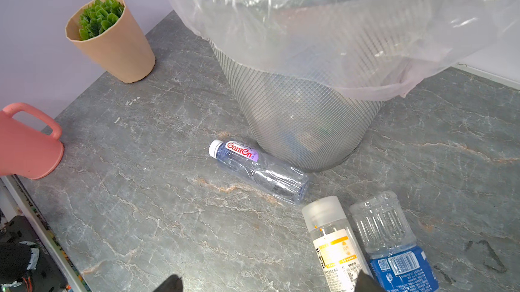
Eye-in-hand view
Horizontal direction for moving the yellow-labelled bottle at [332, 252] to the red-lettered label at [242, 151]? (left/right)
Left.
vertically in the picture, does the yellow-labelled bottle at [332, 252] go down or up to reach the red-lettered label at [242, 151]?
Up.
